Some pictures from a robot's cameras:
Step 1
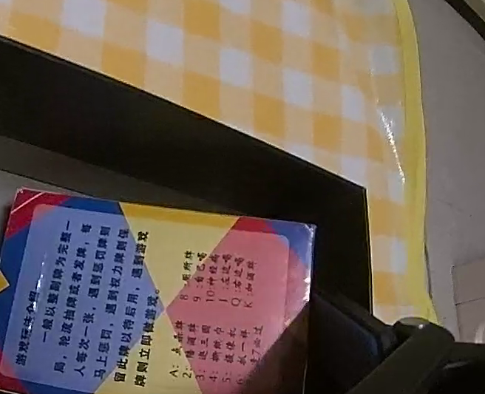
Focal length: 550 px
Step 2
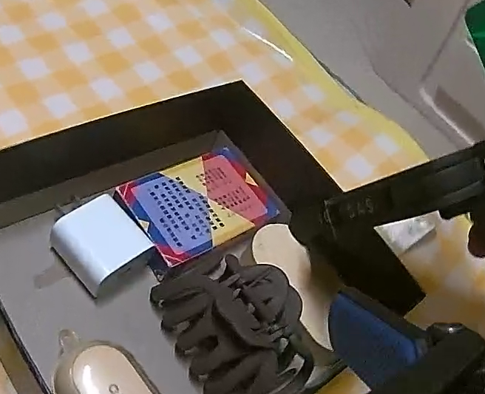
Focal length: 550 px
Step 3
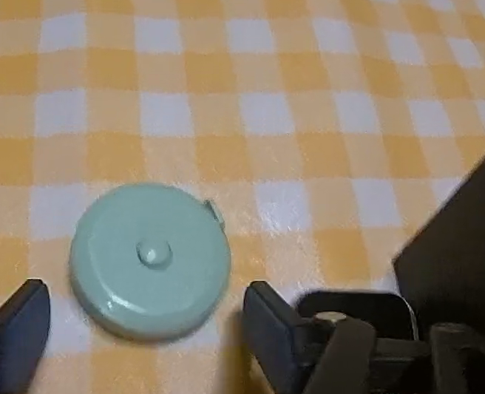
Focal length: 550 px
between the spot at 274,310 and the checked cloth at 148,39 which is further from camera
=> The checked cloth at 148,39.
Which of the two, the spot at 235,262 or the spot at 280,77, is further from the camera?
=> The spot at 280,77.
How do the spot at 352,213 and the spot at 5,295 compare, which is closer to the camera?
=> The spot at 5,295.
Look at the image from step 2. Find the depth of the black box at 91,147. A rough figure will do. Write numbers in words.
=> Twenty-nine centimetres.
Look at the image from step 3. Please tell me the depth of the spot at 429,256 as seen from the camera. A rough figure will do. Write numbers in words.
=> Seventeen centimetres.
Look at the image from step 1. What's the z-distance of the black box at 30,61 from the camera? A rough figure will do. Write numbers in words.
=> Eleven centimetres.
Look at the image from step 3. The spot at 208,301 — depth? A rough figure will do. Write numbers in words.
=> Sixteen centimetres.
